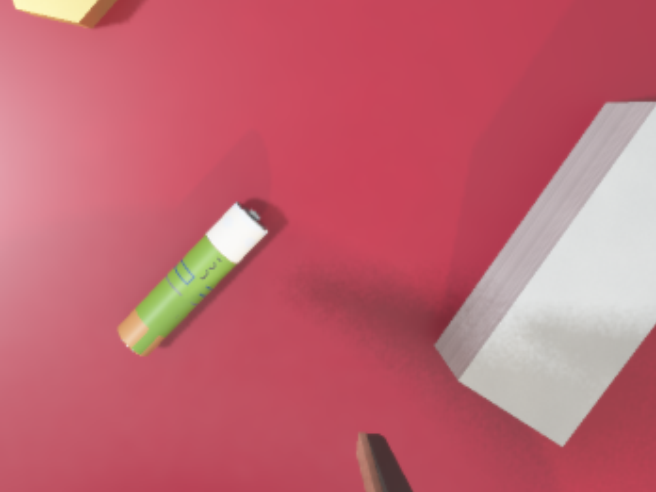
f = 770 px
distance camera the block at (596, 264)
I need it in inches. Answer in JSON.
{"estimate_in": 6.8}
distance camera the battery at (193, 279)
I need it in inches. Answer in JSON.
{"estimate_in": 7.2}
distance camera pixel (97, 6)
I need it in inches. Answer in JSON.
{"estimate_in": 6.7}
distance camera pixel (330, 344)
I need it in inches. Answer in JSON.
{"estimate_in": 7.8}
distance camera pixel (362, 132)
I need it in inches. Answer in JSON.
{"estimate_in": 7.4}
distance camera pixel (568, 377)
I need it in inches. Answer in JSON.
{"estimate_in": 6.9}
